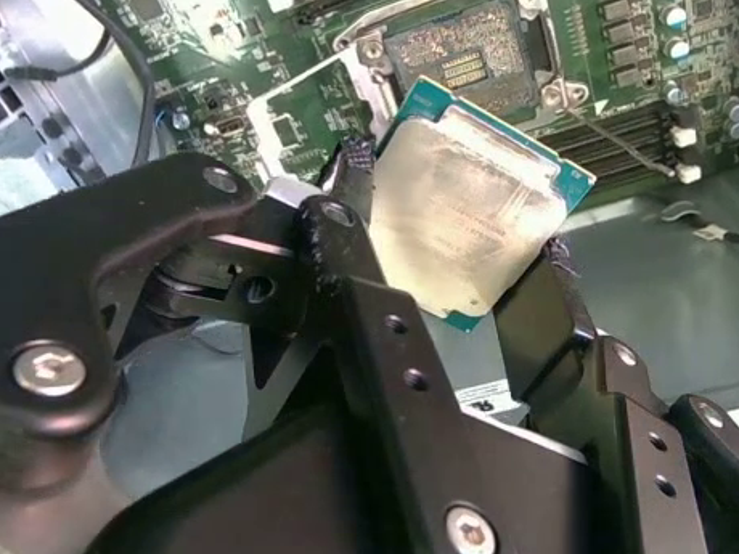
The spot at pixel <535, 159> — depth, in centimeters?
13.7
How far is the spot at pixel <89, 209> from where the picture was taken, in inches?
3.3
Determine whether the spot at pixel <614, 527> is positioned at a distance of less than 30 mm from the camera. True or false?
False
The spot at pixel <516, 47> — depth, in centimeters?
27.2
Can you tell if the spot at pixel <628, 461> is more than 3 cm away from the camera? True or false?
True
